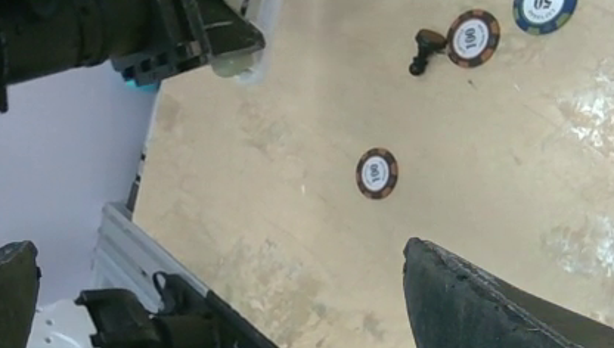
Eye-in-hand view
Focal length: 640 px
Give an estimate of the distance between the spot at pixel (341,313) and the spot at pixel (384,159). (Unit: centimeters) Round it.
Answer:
My estimate is 13 cm.
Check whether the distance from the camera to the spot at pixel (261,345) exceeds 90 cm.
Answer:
No
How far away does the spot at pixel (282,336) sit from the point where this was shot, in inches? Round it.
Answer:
About 23 in.
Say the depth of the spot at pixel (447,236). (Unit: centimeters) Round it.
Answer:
About 46 cm.
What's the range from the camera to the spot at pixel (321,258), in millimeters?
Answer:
It's about 548 mm away.
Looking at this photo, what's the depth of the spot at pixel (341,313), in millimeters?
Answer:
Maybe 527 mm.
